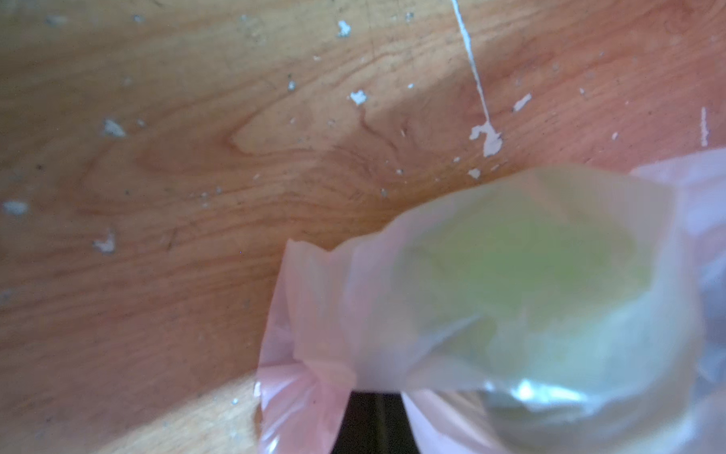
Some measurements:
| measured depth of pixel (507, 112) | 10.7 cm |
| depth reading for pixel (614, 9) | 11.2 cm |
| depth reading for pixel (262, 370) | 9.8 cm |
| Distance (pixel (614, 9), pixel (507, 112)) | 7.2 cm |
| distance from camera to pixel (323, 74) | 8.1 cm |
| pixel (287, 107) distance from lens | 8.0 cm |
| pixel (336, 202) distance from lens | 9.2 cm |
